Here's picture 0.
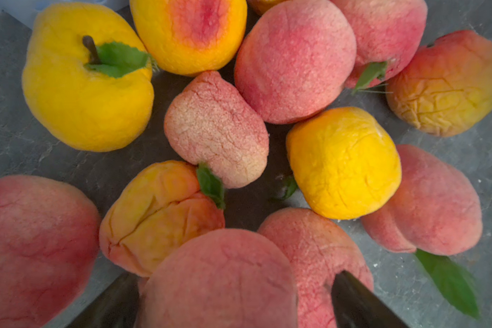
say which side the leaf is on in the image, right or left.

Right.

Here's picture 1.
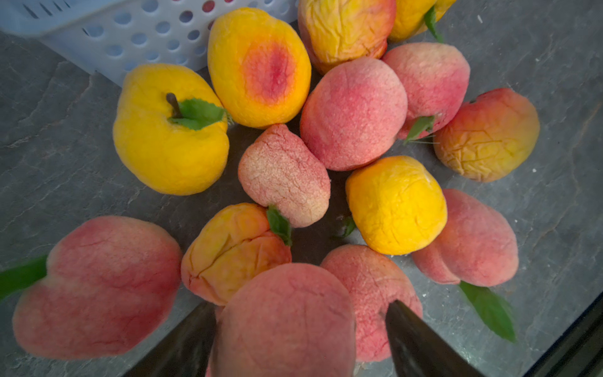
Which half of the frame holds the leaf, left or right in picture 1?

Right.

